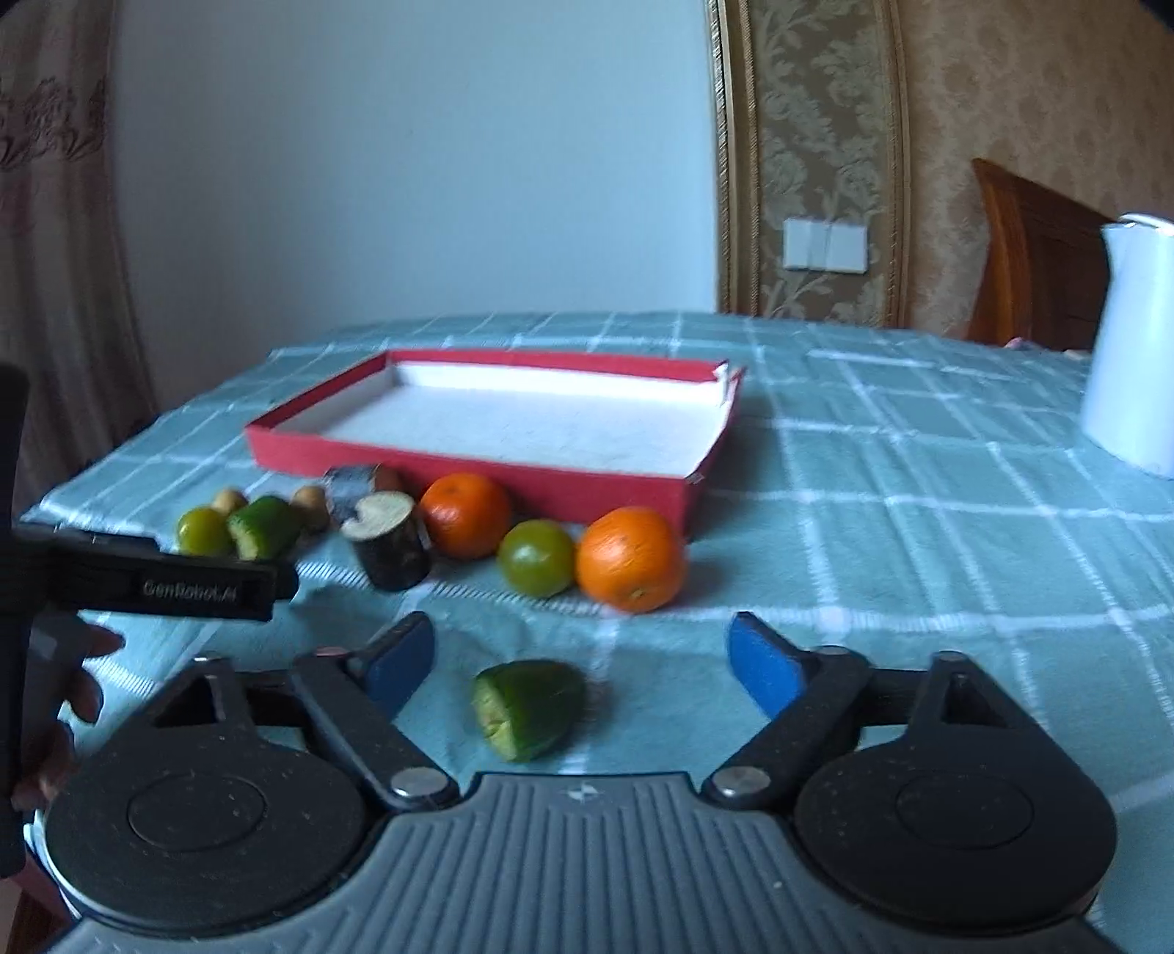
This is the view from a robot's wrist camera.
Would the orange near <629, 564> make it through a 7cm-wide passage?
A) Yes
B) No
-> A) Yes
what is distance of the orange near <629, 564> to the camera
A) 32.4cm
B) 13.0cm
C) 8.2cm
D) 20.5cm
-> D) 20.5cm
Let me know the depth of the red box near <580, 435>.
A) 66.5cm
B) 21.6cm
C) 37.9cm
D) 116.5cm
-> C) 37.9cm
